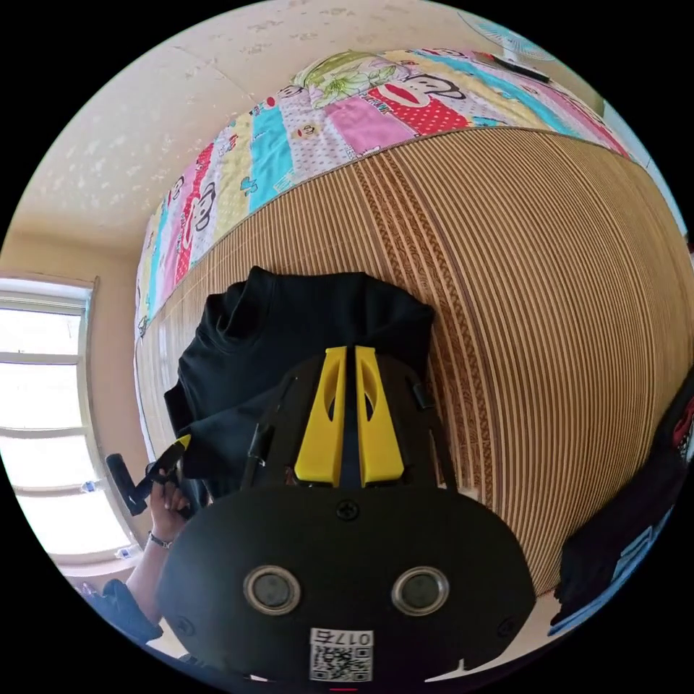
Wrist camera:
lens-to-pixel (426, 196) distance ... 235 millimeters
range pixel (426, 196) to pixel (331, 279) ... 198 millimeters
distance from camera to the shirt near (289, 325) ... 294 millimeters
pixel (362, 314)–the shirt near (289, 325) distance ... 113 millimeters
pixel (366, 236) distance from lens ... 274 millimeters
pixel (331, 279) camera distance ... 269 millimeters
